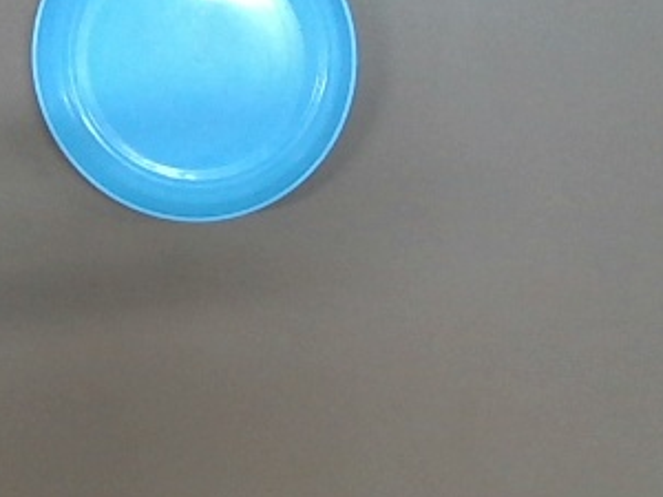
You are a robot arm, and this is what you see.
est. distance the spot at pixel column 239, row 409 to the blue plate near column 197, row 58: 25 cm
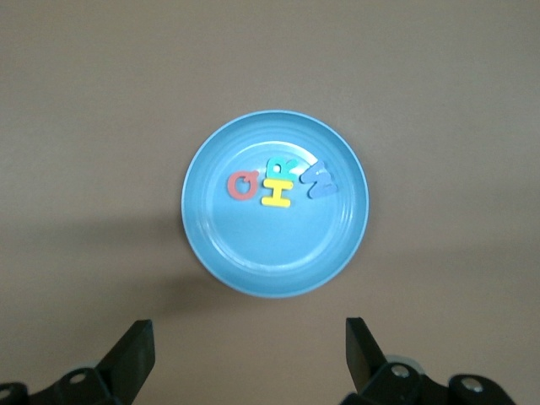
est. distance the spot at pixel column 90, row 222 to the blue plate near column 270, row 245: 20 cm
